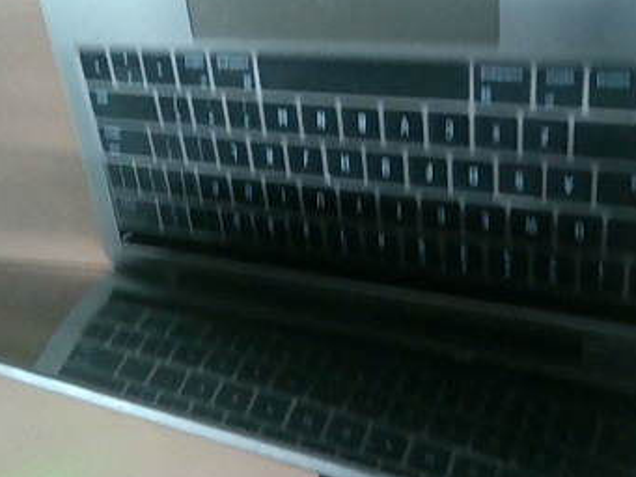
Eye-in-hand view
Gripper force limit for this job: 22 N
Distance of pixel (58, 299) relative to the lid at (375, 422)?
192 mm

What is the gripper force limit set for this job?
22 N

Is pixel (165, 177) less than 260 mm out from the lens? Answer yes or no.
no

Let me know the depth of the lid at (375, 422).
258 mm

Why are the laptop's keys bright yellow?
They aren't; the keys are black.

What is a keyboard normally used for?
Typing text and commands.

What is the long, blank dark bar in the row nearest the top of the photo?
It is the space bar.

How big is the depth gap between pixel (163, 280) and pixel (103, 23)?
54 mm

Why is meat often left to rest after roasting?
So it keeps more of its juices.

